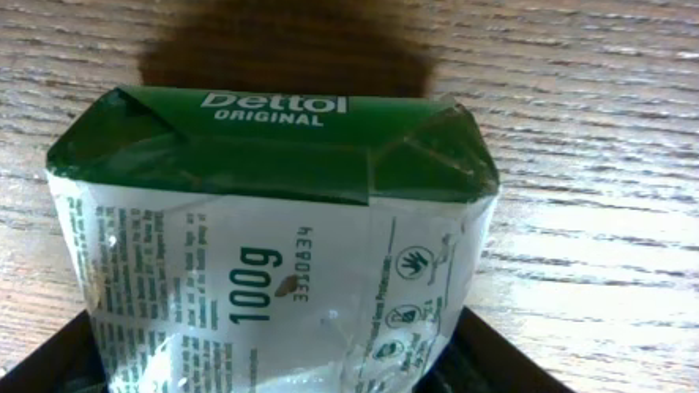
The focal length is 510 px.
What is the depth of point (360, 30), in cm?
7.7
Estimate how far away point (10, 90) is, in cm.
8.7
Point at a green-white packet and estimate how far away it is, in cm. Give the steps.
Location: (275, 217)
Edge pixels: (68, 247), (480, 247)
Span in the image = 480 − 68 = 412 px
Actual span ≈ 5.0 cm
Distance = focal length × actual span ÷ span in the image = 510 × 5.0 ÷ 412 = 6.2 cm
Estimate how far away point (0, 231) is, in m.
0.101
